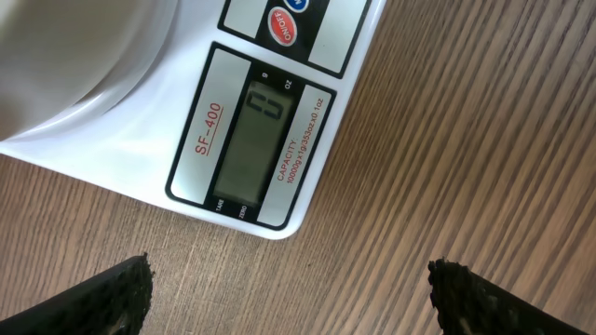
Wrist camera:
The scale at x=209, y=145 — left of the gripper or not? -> yes
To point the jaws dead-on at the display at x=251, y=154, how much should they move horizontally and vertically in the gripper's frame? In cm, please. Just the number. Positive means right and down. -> -2.0, -2.0
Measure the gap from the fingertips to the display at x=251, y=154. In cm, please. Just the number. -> 5.7
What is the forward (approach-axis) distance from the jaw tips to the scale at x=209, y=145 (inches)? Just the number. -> 1.9
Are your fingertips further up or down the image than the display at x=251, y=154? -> down
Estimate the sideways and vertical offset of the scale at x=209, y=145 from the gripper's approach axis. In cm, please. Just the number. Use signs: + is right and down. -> -3.7, -2.5
